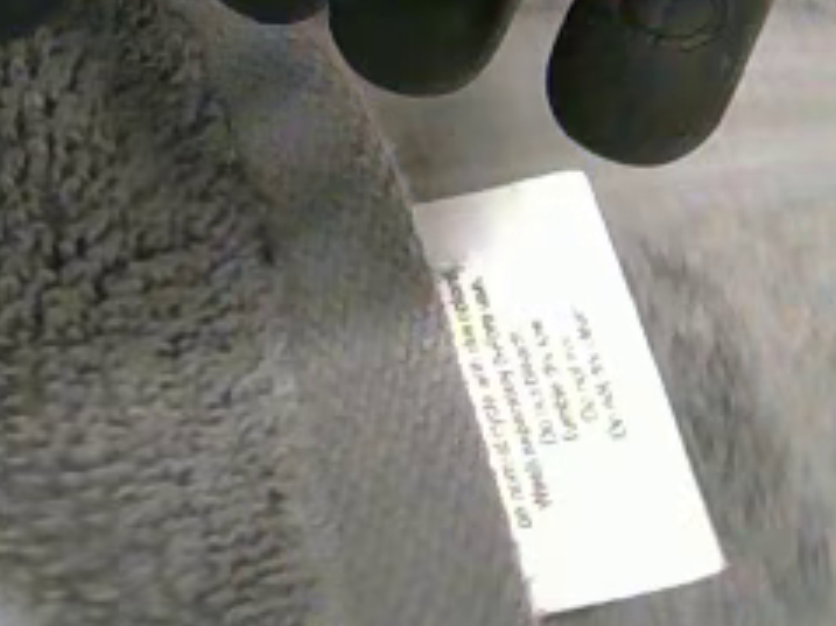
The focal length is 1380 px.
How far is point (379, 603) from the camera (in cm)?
13.9
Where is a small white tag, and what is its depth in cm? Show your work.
Position in the image: (561, 372)
Endpoints: (508, 188), (633, 596)
Apparent span = √((633 − 508)² + (596 − 188)²) = 427 px
Actual span ≈ 5.2 cm
Depth = focal length × actual span / apparent span = 1380 × 5.2 / 427 = 16.8 cm
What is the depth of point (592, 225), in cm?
18.4
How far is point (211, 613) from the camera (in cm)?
13.1
